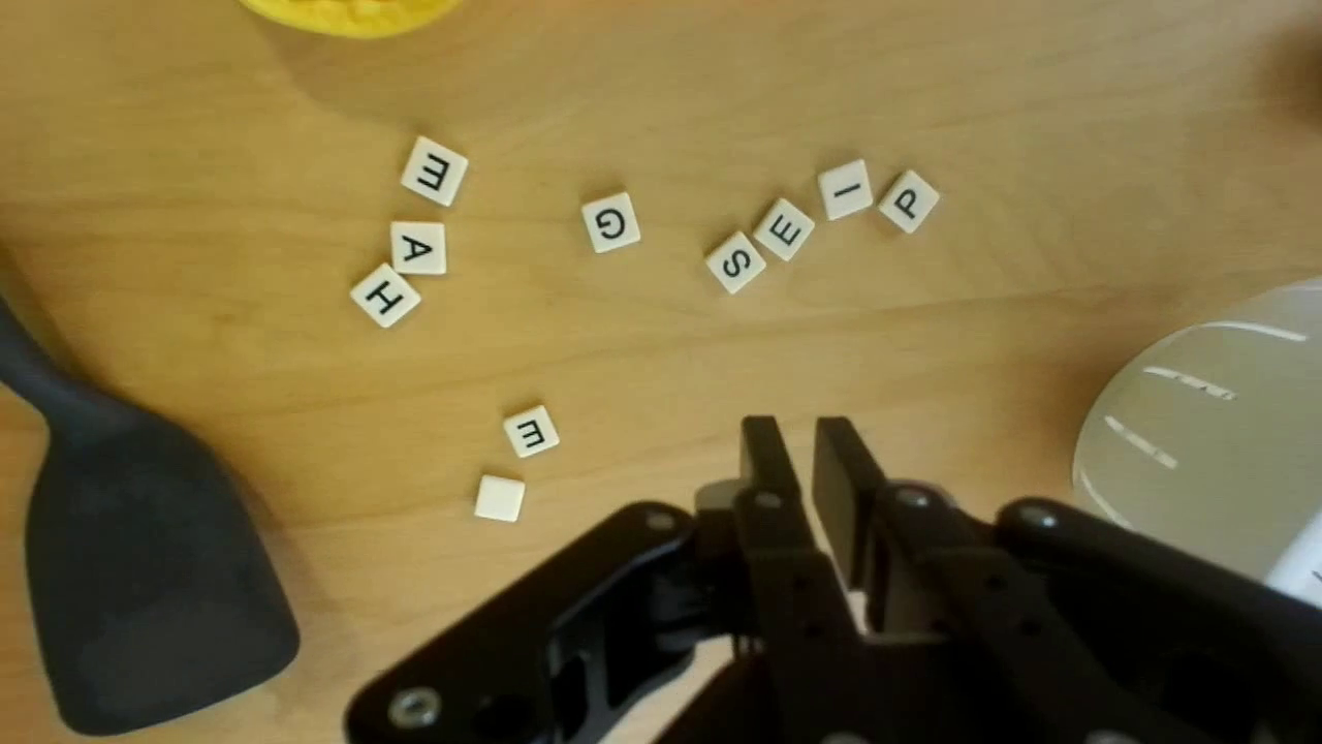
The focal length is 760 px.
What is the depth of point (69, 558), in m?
0.29
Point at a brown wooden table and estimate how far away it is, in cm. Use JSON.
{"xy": [661, 347], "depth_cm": 31.5}
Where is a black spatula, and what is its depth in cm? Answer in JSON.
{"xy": [156, 568], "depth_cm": 28.8}
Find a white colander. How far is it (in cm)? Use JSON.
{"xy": [1207, 454], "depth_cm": 24.3}
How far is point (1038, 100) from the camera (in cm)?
29.8
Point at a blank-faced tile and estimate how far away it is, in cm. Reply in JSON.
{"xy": [500, 499], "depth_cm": 32.6}
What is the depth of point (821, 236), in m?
0.31
